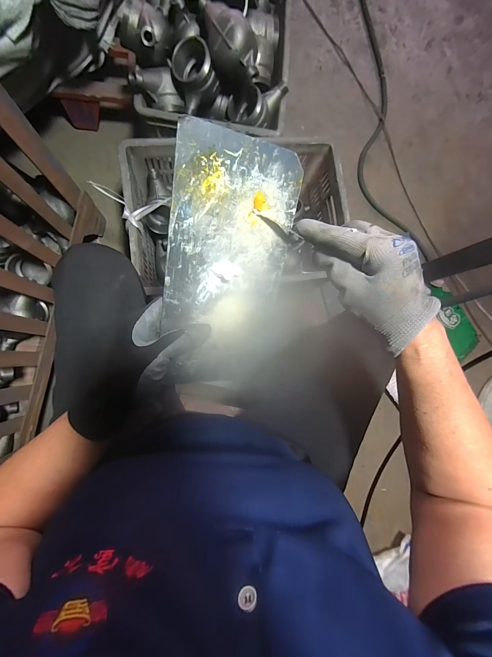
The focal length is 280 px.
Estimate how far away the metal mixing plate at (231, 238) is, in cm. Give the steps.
Edge pixels: (240, 132), (219, 382)
Real size: about 24.4 cm
Size in pixels = sqrt((240 - 219)^2 + (382 - 132)^2) = 251 px
Depth = focal length * real size / size in pixels = 280 * 24.4 / 251 = 27.2 cm
